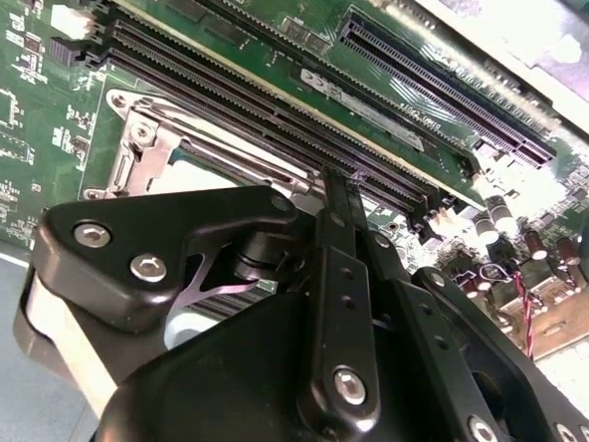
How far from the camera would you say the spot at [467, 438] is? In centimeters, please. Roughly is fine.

6

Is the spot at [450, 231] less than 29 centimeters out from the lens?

yes

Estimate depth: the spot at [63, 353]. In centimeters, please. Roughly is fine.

7

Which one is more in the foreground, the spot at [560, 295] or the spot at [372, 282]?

spot at [372, 282]

